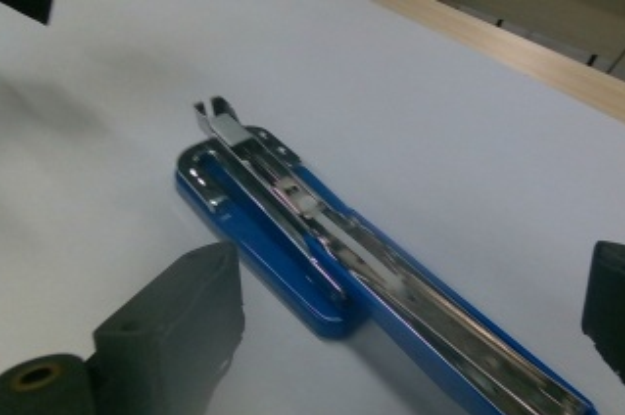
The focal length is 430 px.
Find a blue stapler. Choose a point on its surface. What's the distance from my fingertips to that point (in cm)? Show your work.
Where the fingertips would meet: pixel (407, 259), depth: about 11.2 cm
Blue stapler: pixel (341, 273), depth: about 16.0 cm
Ahead = object depth - fingertip depth = 16.0 - 11.2 = 4.8 cm
Right of the fingertips: about -2.1 cm
Down from the fingertips: about 0.8 cm
Distance = sqrt(ahead^2 + right^2 + down^2) = sqrt(4.8^2 + (-2.1)^2 + 0.8^2) = 5.3 cm
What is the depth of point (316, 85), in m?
0.301
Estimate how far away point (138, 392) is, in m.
0.063
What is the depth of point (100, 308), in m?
0.177
